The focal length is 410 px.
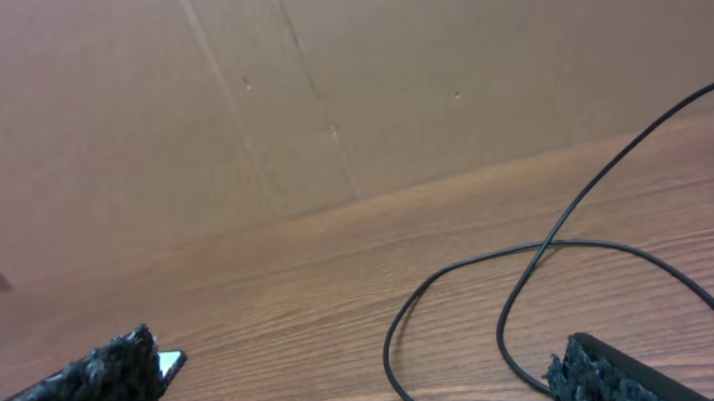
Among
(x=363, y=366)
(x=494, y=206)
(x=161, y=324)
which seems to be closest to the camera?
(x=363, y=366)

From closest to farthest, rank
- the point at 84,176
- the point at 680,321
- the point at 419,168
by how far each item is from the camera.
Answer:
the point at 680,321 < the point at 419,168 < the point at 84,176

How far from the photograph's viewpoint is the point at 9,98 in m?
0.701

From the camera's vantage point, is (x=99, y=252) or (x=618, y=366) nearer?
(x=618, y=366)

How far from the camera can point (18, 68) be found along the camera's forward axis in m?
0.675

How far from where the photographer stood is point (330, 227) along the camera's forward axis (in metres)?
0.609

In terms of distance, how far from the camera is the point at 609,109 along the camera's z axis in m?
0.543

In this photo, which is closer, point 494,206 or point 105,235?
point 494,206

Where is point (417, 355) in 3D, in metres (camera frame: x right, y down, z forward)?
(0.050, 0.129, 0.336)

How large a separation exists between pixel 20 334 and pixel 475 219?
2.446 feet

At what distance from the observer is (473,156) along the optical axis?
60.6cm

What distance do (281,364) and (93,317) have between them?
1.350 feet

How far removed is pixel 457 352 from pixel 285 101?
44.5 cm

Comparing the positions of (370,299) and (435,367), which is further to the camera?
(370,299)

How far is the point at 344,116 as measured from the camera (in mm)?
614

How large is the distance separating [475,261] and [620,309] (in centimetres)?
14.0

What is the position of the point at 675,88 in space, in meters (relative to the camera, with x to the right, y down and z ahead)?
(0.419, -0.148, 0.517)

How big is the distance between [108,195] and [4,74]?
0.247m

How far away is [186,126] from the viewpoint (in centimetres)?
66.8

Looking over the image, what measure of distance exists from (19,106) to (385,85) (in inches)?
24.85

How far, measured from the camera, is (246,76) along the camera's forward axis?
61.4 centimetres

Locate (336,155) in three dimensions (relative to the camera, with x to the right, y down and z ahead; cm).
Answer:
(-3.1, -7.1, 64.4)

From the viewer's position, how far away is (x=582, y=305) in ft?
1.046
